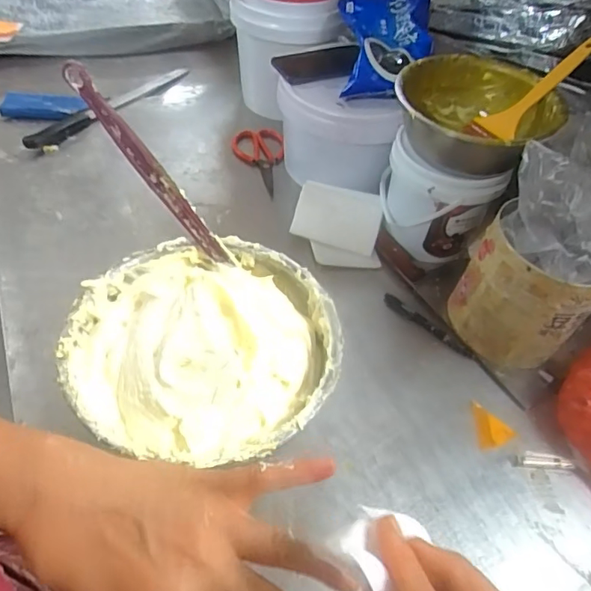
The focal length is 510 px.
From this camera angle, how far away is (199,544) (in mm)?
253

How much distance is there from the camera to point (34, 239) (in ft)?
2.478

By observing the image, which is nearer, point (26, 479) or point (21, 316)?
point (26, 479)

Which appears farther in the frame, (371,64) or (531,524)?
(371,64)

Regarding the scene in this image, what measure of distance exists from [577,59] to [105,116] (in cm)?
57.4

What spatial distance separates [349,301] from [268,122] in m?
0.467

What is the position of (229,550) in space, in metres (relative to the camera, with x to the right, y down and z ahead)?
(-0.033, 0.128, 0.256)

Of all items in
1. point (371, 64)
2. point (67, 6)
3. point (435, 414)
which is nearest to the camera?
point (435, 414)

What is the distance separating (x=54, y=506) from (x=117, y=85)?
107.8 cm

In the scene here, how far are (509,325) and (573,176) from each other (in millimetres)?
194

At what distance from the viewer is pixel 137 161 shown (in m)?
0.579

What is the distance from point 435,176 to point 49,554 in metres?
0.572

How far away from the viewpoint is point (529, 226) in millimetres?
508

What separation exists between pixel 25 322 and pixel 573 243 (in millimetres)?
632

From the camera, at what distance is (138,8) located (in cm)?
134.2

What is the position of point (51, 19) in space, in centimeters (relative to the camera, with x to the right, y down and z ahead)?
(-60.5, -68.4, 125.9)

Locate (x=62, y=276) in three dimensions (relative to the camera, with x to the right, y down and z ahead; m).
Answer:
(-0.325, -0.027, 0.709)

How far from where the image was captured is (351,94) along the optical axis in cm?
74.5

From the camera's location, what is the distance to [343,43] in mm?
867

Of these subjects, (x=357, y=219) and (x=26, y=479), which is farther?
(x=357, y=219)

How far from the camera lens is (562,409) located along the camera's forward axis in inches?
22.66

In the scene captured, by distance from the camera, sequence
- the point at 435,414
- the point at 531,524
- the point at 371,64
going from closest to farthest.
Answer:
1. the point at 531,524
2. the point at 435,414
3. the point at 371,64

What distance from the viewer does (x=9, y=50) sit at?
109.3 centimetres
